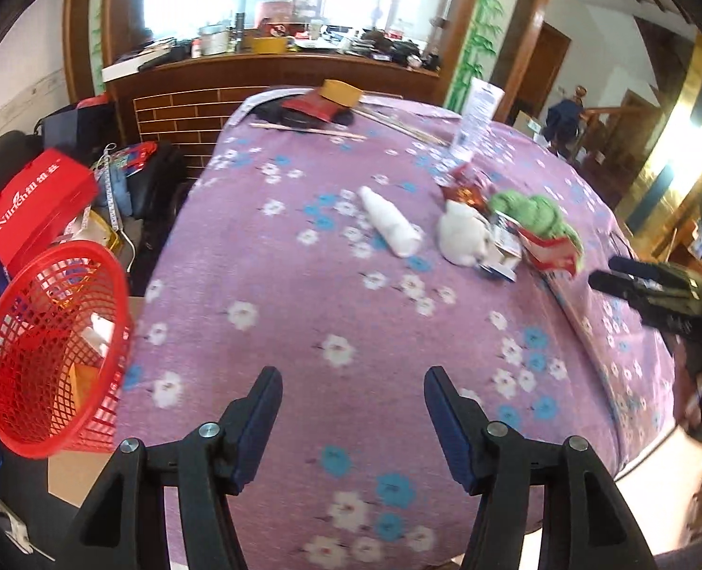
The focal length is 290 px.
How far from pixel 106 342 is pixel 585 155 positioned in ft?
13.245

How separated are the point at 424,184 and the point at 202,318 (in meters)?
0.330

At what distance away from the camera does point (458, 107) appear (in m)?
0.959

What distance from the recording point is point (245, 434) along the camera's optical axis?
0.070m

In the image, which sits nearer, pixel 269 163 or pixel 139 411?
pixel 139 411

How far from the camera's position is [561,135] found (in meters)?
2.136

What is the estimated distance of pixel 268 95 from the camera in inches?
17.70

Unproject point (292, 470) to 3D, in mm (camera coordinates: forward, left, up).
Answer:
(150, 37, -114)

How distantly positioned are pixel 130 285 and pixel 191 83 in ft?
2.208

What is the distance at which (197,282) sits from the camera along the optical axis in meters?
0.226

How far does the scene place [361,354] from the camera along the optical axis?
0.214m

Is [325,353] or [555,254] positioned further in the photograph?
[555,254]

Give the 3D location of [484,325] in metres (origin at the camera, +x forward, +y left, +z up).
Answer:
(0.249, -0.124, -0.037)

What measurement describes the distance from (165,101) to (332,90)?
2.439ft

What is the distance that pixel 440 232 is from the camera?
296 mm

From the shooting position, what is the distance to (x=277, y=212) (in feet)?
0.979

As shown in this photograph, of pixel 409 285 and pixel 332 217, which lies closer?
pixel 409 285
